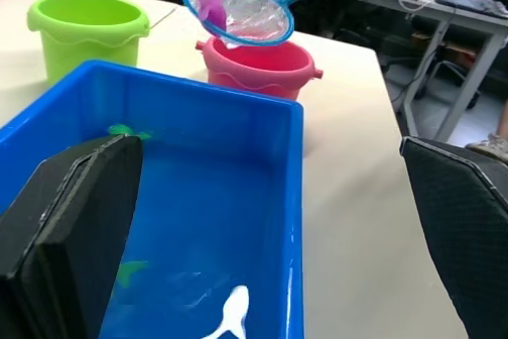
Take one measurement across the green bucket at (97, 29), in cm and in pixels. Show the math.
True span ~ 10.4 cm
Edges: (42, 42), (147, 19)
Span in pixels = sqrt((147 - 42)**2 + (42 - 19)**2) = 107 px
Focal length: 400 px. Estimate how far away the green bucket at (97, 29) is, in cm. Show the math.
Depth = focal length * true span / span in pixels = 400 * 10.4 / 107 = 38.9 cm
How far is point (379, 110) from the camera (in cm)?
54.0
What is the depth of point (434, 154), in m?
0.085
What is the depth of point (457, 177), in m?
0.076
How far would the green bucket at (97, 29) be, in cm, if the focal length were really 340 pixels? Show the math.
Depth = focal length * true span / span in pixels = 340 * 10.4 / 107 = 33.0 cm
